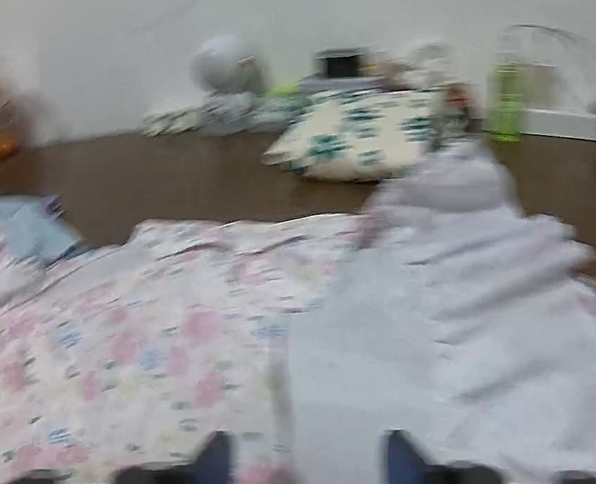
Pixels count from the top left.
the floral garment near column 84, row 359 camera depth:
26.2 cm
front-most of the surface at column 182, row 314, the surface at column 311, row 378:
The surface at column 311, row 378
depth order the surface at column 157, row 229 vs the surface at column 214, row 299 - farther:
The surface at column 157, row 229
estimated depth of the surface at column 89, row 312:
30.6 cm
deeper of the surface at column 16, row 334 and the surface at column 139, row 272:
The surface at column 139, row 272
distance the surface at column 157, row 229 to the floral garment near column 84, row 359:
14.8 cm
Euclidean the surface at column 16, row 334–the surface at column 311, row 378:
18.1 cm
